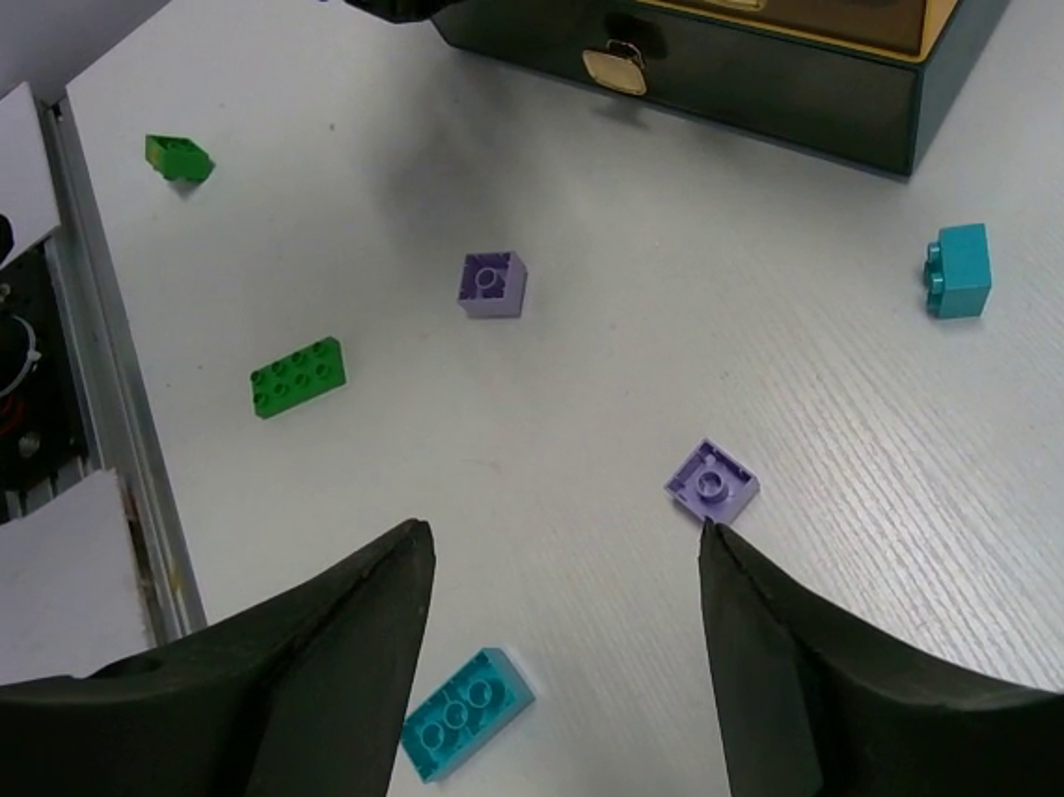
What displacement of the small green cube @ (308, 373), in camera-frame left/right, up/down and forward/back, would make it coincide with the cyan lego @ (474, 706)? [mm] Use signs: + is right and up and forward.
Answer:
[122, -175, -103]
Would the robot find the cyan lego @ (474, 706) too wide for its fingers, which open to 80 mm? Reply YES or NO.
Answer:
NO.
